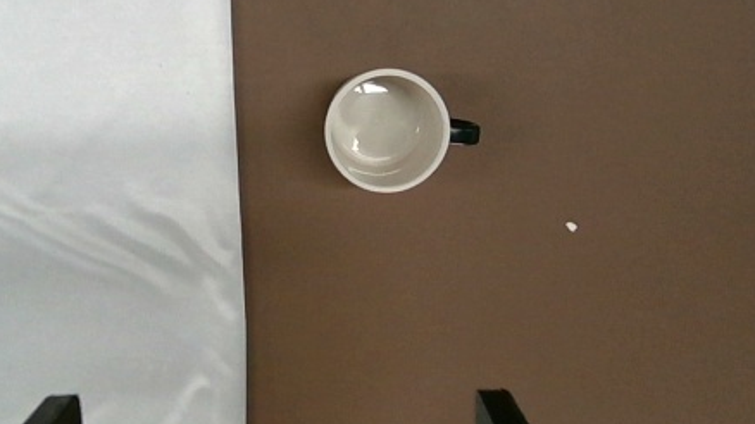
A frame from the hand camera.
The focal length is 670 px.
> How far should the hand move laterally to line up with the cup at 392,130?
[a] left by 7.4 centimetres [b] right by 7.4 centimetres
[b]
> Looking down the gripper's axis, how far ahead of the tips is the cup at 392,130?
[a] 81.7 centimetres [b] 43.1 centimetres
[b]
